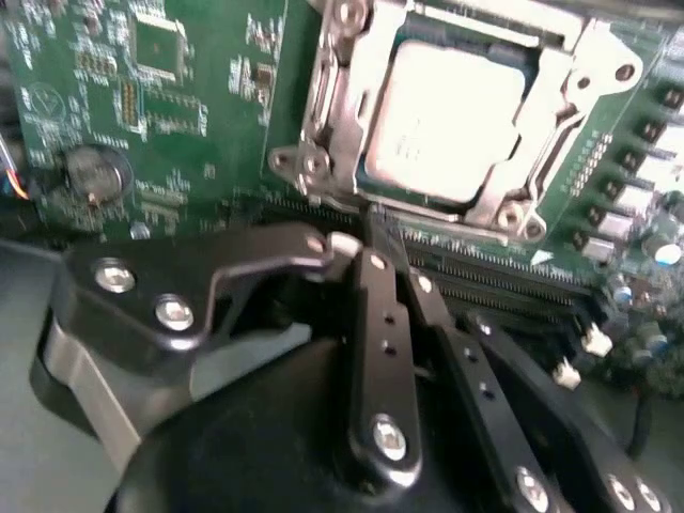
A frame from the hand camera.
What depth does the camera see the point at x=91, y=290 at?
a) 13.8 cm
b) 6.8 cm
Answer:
b
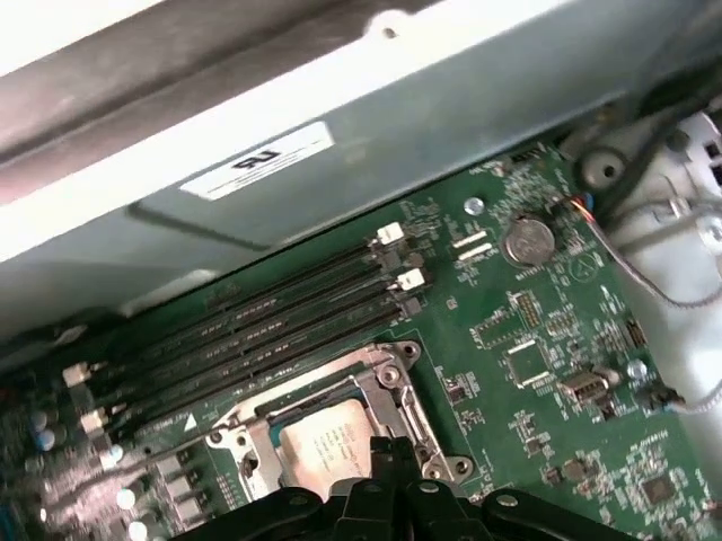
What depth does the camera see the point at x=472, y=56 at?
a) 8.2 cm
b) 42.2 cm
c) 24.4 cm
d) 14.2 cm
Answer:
a
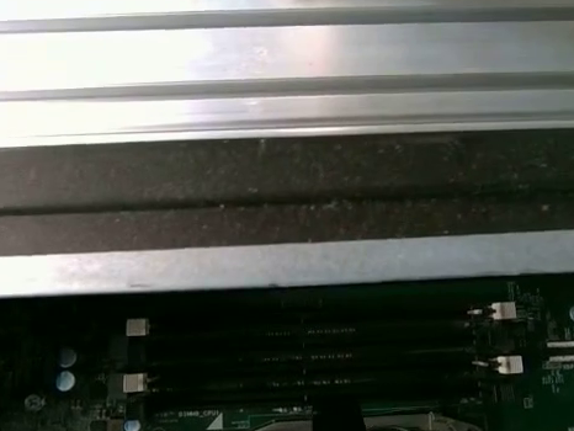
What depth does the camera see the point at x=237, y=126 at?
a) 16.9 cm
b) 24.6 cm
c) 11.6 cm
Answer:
b
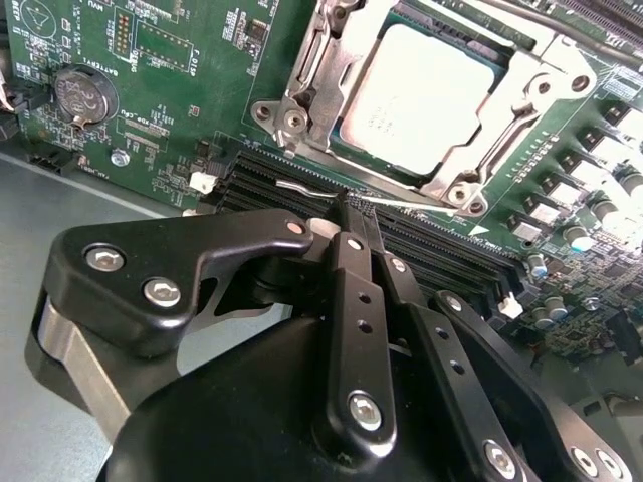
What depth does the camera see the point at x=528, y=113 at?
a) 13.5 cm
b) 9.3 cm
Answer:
a
